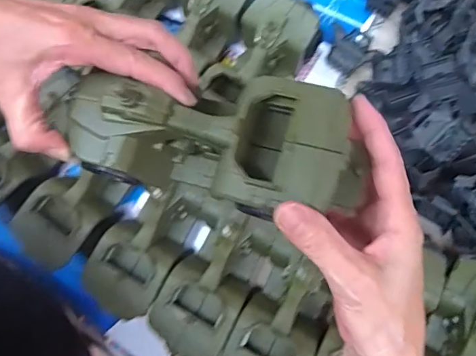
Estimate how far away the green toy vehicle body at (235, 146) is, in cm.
28.0
